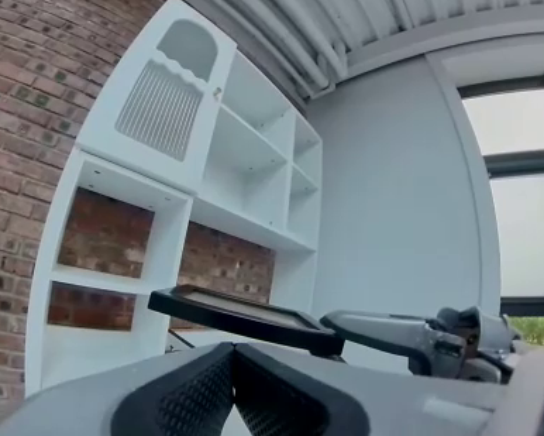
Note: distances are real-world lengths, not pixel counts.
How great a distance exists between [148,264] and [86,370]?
1.115 ft

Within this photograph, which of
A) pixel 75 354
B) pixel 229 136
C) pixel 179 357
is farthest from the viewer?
pixel 229 136

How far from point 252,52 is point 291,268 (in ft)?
4.788

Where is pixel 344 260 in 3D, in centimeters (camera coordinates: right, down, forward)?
(42.7, 23.9, 122.0)

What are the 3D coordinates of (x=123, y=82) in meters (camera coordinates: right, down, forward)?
(-0.321, -0.322, 0.374)

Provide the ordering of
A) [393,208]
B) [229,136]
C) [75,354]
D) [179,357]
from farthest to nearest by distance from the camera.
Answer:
[393,208], [229,136], [75,354], [179,357]

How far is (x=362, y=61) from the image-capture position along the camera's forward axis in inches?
56.92

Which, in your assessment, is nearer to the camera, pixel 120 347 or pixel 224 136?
pixel 120 347

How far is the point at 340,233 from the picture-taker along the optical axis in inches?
50.85

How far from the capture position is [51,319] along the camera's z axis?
0.382 meters

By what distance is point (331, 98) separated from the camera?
1682 millimetres

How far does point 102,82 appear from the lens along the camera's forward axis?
572 millimetres

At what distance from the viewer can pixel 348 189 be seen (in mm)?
1357

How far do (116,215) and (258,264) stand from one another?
0.755 m

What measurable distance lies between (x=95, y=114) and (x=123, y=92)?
0.090 meters

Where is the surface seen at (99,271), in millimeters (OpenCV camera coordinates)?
(-549, 164, 529)

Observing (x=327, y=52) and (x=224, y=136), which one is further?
(x=327, y=52)

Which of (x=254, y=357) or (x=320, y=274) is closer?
(x=254, y=357)

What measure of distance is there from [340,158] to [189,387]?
156.4 centimetres

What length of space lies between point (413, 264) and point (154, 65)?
4.354ft

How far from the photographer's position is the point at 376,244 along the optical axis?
1150 mm

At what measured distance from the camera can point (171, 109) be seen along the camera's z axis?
0.481m

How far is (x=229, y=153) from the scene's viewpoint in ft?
2.848
